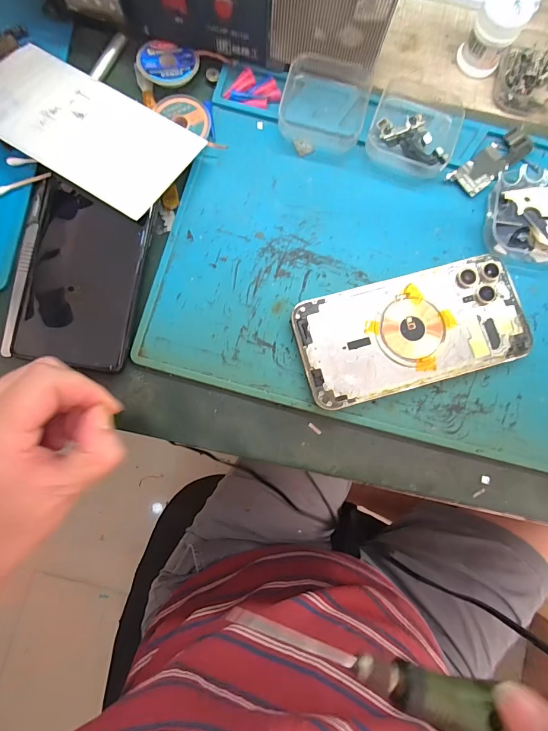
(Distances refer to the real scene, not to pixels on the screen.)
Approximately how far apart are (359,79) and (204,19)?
4.62 inches

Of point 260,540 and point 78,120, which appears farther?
point 260,540

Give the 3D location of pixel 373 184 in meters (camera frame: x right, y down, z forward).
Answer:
(0.076, -0.137, 0.273)

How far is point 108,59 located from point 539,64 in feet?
1.08

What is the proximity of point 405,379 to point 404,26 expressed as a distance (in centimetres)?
29.4

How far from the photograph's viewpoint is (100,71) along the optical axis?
273mm

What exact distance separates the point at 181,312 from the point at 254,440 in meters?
0.10

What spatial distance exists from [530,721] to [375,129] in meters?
0.33

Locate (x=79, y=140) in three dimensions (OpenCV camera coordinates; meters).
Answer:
(-0.135, -0.156, 0.249)

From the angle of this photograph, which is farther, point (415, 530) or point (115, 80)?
point (415, 530)

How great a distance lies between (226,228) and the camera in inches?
10.47

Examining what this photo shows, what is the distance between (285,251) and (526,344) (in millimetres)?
183

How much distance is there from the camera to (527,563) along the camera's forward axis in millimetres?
489

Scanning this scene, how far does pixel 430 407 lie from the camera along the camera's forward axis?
0.25 metres

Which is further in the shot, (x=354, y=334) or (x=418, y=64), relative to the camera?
(x=418, y=64)

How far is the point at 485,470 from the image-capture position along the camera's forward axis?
0.819 feet

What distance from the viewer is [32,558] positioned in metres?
0.91

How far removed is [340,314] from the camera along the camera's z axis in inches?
9.98

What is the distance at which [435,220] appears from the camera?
0.889ft

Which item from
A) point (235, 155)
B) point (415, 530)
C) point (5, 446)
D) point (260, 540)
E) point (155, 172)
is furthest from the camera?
point (415, 530)

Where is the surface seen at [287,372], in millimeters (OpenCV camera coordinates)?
(10, 5, 254)

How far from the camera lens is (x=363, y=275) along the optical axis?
26.5 centimetres

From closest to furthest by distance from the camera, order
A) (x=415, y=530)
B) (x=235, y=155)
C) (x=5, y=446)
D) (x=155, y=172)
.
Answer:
(x=5, y=446) < (x=155, y=172) < (x=235, y=155) < (x=415, y=530)
